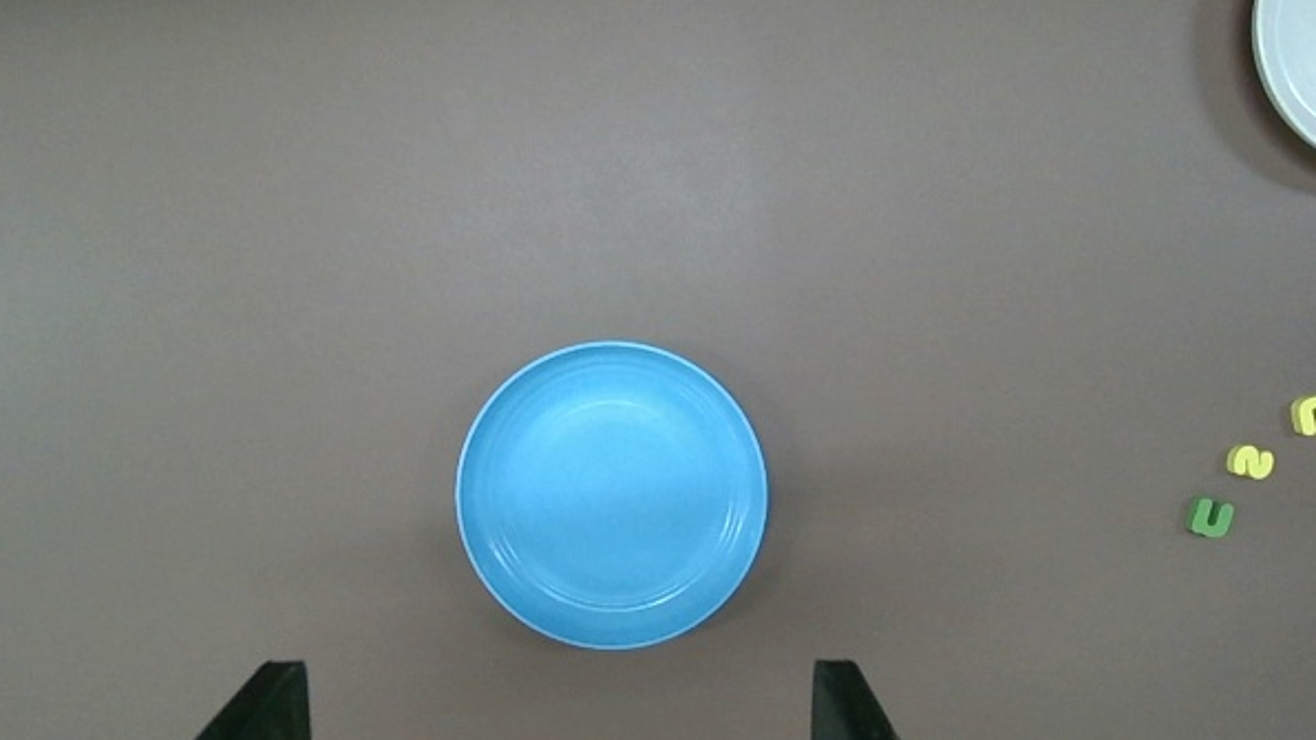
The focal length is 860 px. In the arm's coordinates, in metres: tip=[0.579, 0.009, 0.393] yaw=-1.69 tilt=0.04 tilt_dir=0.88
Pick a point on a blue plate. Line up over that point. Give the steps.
Blue plate: pixel (612, 473)
Spot straight below the gripper: (624, 413)
Gap right in the picture ≈ -0.008 m
Gap up in the picture ≈ -0.039 m
Picture right, in the arm's axes = (cos(yaw), sin(yaw)) = (cos(-1.69), sin(-1.69)) = (-0.119, -0.993)
Picture up, in the arm's axes = (-sin(yaw), cos(yaw)) = (0.993, -0.119)
Move = gap right * picture right + gap up * picture up = -0.008 * (-0.119, -0.993) + (-0.039) * (0.993, -0.119) = (-0.038, 0.013) m
New position = tip + move = (0.579, 0.009) + (-0.038, 0.013) = (0.541, 0.022) m
Length of the move = sqrt((-0.038)^2 + 0.013^2) = 0.040 m
Already lined up (within 0.02 m)? 0.040 >= 0.02, so no
